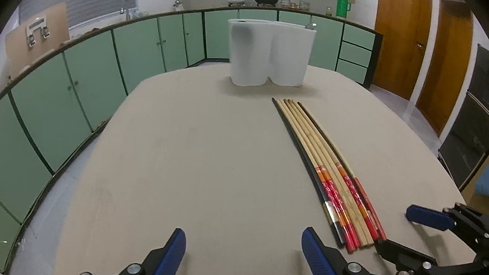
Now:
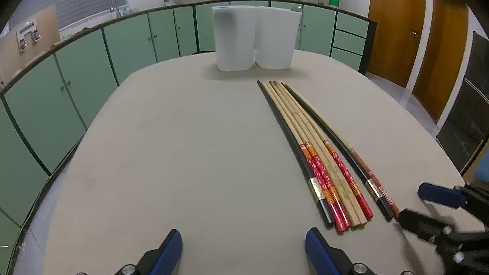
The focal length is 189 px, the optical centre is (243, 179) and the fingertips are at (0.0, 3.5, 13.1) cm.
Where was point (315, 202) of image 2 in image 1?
[329, 224]
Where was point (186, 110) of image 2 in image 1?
[203, 126]
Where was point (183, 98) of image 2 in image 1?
[200, 112]
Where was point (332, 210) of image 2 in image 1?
[344, 232]
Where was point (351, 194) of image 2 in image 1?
[360, 217]
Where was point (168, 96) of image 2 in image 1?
[185, 109]
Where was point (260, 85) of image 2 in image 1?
[274, 103]
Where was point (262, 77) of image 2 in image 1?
[276, 94]
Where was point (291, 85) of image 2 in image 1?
[305, 104]
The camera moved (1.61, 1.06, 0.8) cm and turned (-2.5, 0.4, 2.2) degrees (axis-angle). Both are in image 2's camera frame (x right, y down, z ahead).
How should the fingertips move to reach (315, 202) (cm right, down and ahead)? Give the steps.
Match in image 1: (329, 224)
Lens distortion: too large to triangulate
Depth: about 13.6 cm
Right of the camera: about 5.5 cm
Down from the camera: about 1.8 cm
Offset = (right, down, depth) - fingertips = (5.5, 1.8, 13.6) - (0.0, 3.5, 13.1) = (5.5, -1.7, 0.5) cm
Between the fingers? no
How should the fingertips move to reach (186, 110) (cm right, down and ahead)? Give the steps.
Match in image 1: (203, 126)
Lens distortion: too large to triangulate
Depth: about 21.6 cm
Right of the camera: about -7.1 cm
Down from the camera: about -8.5 cm
Offset = (right, down, depth) - fingertips = (-7.1, -8.5, 21.6) - (0.0, 3.5, 13.1) = (-7.1, -12.0, 8.5) cm
Between the fingers? no
